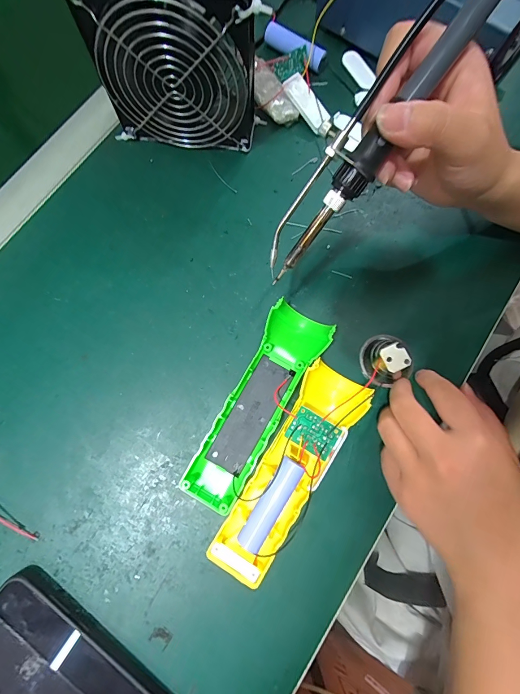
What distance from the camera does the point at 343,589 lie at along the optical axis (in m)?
0.25

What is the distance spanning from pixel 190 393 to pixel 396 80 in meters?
0.24

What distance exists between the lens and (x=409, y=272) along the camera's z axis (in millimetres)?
304

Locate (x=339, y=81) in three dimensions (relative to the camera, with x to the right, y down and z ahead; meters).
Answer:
(0.081, -0.270, 0.341)

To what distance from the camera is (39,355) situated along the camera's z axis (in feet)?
0.91

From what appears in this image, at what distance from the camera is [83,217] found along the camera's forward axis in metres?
0.30

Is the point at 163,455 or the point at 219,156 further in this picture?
the point at 219,156

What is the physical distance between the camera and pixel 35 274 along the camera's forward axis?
0.964 ft

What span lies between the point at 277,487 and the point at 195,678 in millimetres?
146

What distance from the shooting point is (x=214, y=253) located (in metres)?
0.30

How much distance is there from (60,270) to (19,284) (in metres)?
0.04

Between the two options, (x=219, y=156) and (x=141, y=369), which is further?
(x=219, y=156)

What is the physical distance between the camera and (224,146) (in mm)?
321

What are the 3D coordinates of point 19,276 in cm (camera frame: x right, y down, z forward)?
(-21.1, -6.2, 29.1)

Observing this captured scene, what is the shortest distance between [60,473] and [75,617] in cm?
9.8

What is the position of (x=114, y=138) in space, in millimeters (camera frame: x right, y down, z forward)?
(-140, -200, 321)

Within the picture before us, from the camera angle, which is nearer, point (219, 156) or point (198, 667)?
point (198, 667)

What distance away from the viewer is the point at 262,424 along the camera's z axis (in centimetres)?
26.3

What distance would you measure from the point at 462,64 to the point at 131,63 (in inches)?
8.83

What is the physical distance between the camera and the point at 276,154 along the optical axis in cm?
32.1

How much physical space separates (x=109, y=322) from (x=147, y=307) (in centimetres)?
3.5
